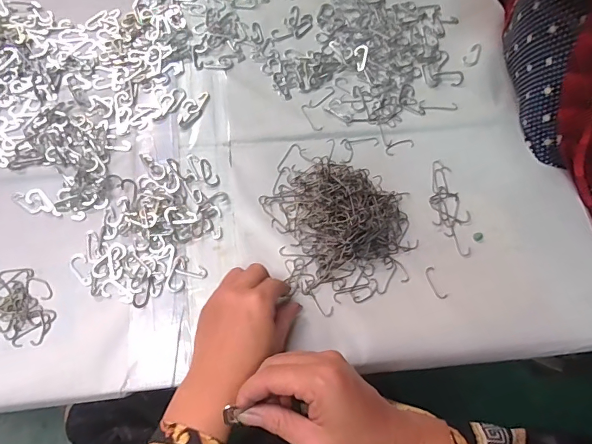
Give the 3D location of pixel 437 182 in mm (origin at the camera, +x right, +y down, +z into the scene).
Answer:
(159, -45, 494)

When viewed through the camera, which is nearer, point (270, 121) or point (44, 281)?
point (44, 281)

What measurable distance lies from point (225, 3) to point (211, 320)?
0.442 metres

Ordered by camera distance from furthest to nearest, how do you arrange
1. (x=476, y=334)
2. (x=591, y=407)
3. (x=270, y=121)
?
(x=591, y=407) > (x=270, y=121) > (x=476, y=334)

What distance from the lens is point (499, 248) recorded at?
474 millimetres

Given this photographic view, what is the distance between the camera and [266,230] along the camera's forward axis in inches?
17.48

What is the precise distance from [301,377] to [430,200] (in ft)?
0.938

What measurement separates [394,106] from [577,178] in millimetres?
215

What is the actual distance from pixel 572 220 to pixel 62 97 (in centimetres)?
60.5

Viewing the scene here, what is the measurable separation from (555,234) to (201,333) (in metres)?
0.400

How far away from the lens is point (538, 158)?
1.691 feet

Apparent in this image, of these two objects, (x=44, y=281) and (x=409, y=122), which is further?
(x=409, y=122)

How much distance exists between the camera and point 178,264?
16.44 inches

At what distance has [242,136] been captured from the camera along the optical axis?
0.490 meters

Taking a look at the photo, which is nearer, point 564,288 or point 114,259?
point 114,259

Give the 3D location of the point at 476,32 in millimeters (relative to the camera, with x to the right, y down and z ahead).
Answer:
(235, -251, 579)

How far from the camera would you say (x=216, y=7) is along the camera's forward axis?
560 millimetres

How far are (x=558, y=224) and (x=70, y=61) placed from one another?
0.608m

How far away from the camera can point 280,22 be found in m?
0.564

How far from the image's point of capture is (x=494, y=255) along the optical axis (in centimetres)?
46.9

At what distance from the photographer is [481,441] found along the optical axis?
0.292 metres

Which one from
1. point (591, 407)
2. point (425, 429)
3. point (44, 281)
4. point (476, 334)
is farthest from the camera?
point (591, 407)

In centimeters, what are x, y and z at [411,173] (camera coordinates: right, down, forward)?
(13.0, -5.5, 49.2)
